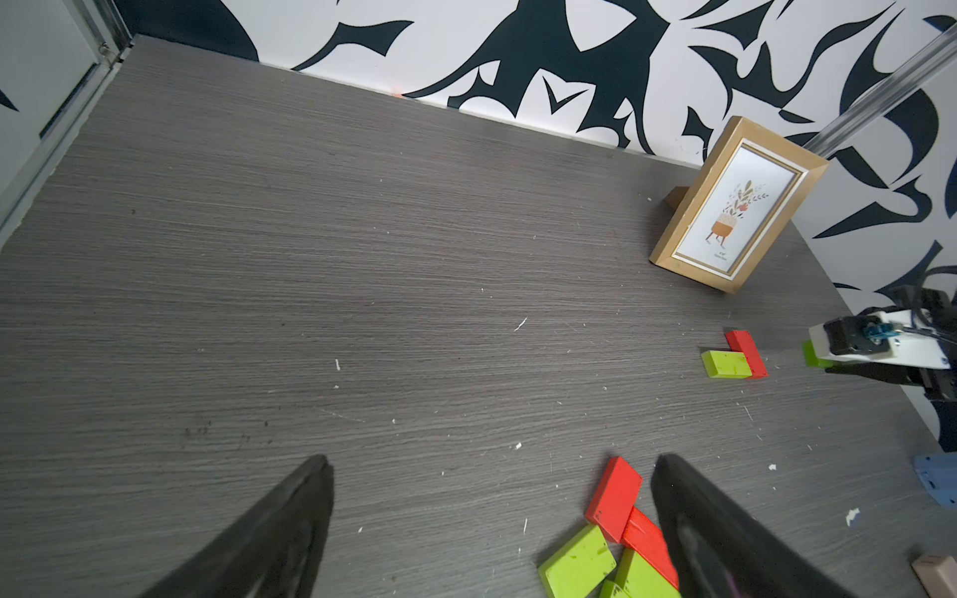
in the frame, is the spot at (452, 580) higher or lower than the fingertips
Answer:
The spot at (452, 580) is lower in the frame.
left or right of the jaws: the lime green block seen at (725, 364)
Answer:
The lime green block seen at (725, 364)? right.
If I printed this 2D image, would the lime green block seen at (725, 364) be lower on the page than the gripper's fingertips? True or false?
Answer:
False.
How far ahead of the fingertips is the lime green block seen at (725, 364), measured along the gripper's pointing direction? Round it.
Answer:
I'd say 27 centimetres.
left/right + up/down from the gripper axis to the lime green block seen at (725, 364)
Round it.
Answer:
It's 30 centimetres right and 18 centimetres down in the gripper's frame.
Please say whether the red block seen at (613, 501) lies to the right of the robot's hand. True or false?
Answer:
True.
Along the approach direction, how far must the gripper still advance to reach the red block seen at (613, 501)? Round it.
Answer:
I'd say 12 centimetres.
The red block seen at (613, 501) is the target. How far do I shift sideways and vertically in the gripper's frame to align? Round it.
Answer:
To line the gripper up with the red block seen at (613, 501) in its own frame, it should move 11 centimetres right and 21 centimetres down.
